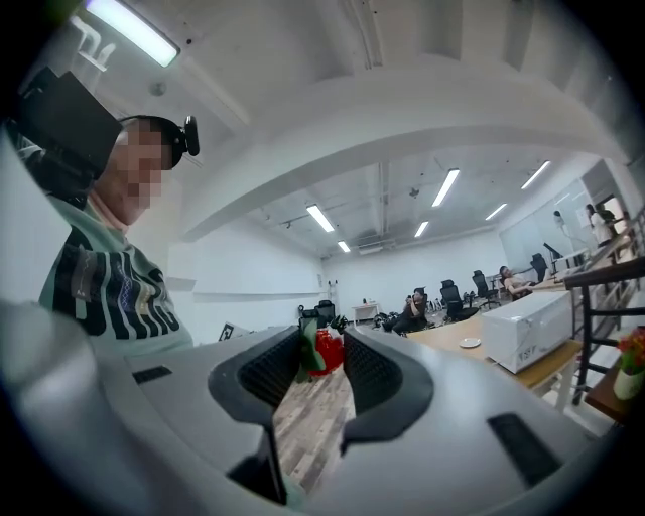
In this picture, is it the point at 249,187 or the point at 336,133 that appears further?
the point at 249,187

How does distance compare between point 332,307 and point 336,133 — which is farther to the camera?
point 332,307

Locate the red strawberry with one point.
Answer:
[325,352]

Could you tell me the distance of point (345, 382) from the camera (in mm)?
1758

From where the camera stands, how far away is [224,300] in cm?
222.4

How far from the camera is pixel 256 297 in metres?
2.966

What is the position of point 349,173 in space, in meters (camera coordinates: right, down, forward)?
(0.482, -1.525, 2.746)

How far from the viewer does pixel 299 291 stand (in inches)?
181.52

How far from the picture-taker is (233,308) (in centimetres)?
236.1

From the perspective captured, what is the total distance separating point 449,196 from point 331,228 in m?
4.170

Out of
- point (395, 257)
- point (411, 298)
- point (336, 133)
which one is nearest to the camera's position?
point (336, 133)

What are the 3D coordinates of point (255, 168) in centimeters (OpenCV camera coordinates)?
(-60.7, -73.1, 116.8)

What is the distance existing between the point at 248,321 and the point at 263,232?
2048 millimetres

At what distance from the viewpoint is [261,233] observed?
3.444 m

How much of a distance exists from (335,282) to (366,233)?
247.3 centimetres

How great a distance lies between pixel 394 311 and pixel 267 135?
639.4 centimetres

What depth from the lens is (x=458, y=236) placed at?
5.029 m

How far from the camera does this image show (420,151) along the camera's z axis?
90.1cm
